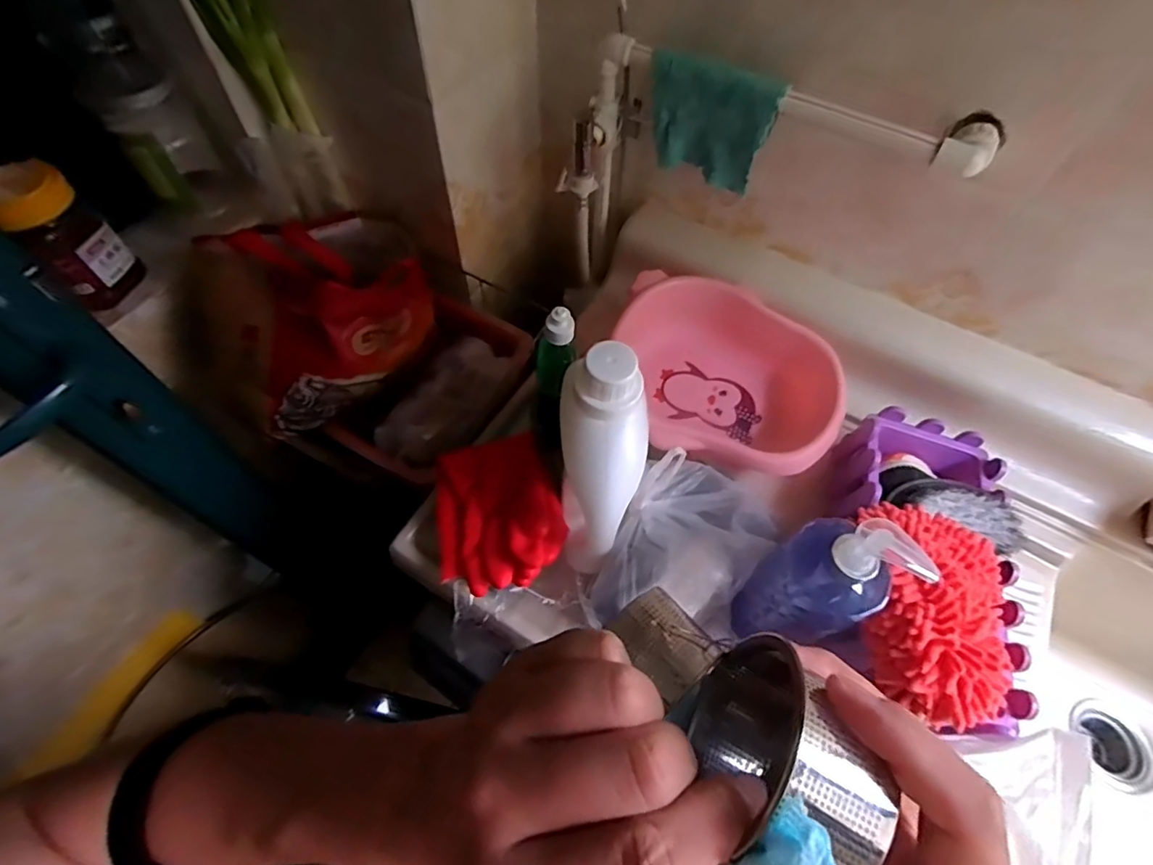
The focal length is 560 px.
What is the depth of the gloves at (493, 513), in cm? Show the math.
Edge pixels: (501, 438), (501, 589)
True size ≈ 15.9 cm
Apparent size = 589 - 438 = 151 px
Distance = focal length * true size / apparent size = 560 * 15.9 / 151 = 59.0 cm
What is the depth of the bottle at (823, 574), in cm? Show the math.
Edge pixels: (732, 630), (911, 537)
True size ≈ 17.3 cm
Apparent size = sqrt((911 - 732)^2 + (630 - 537)^2) = 202 px
Distance = focal length * true size / apparent size = 560 * 17.3 / 202 = 48.0 cm
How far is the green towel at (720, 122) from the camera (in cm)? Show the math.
Edge pixels: (651, 66), (779, 112)
True size ≈ 15.1 cm
Apparent size = sqrt((779 - 651)^2 + (112 - 66)^2) = 136 px
Distance = focal length * true size / apparent size = 560 * 15.1 / 136 = 62.2 cm
